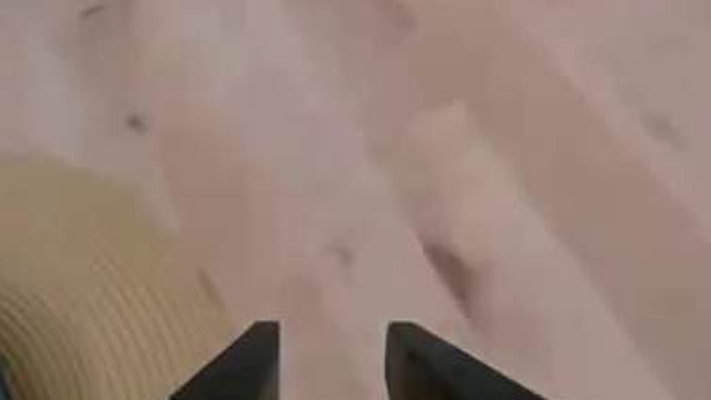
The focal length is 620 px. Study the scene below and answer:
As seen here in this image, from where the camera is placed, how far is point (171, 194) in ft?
0.905

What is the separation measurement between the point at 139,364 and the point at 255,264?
62mm

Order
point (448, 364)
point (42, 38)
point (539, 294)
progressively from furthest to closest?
point (42, 38) > point (539, 294) > point (448, 364)

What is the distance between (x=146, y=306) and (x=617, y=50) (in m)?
0.224

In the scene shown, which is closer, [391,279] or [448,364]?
[448,364]

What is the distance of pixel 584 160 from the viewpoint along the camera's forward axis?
9.94 inches

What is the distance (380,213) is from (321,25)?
0.112m

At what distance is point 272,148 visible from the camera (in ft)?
0.917

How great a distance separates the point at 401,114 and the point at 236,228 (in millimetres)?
87

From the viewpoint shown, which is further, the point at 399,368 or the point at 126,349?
the point at 126,349

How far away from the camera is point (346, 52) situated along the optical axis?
301mm

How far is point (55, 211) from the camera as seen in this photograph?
28.1 cm

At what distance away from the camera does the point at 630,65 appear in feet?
0.889

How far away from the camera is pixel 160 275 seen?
255 mm

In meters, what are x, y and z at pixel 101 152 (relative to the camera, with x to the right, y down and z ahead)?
(-0.127, -0.024, 0.295)

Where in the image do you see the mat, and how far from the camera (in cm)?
[46,275], 26.4 cm

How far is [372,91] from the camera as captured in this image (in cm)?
28.6

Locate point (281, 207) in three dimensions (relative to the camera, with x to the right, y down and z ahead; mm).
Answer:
(-32, 3, 263)
